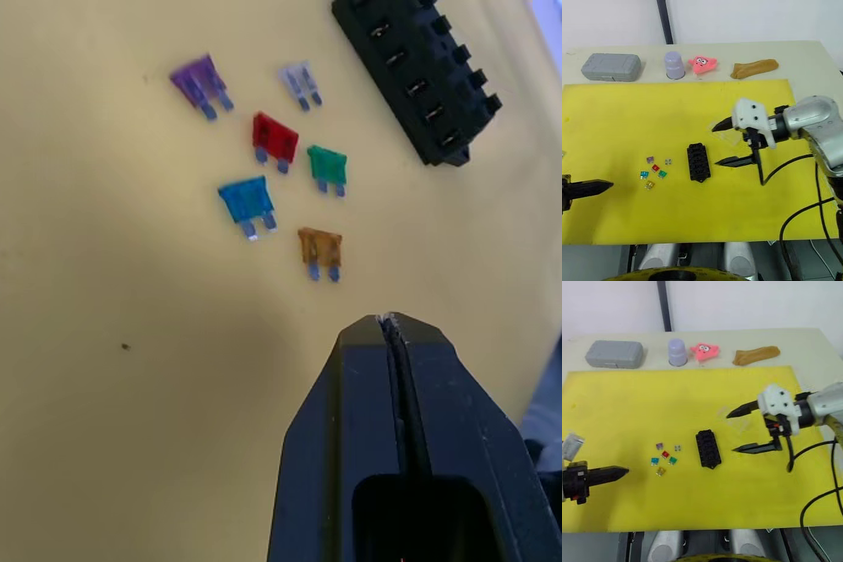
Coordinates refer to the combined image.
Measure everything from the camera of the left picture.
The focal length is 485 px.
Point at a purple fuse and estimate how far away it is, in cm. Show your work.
Location: (198, 83)
Edges: (188, 64), (216, 117)
Size in the image = √((216 − 188)² + (117 − 64)²) = 60 px
Actual size ≈ 2.0 cm
Distance from the camera = focal length × actual size ÷ size in the image = 485 × 2.0 ÷ 60 = 16.2 cm
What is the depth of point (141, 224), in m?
0.14
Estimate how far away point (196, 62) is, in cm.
16.9
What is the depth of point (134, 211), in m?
0.14
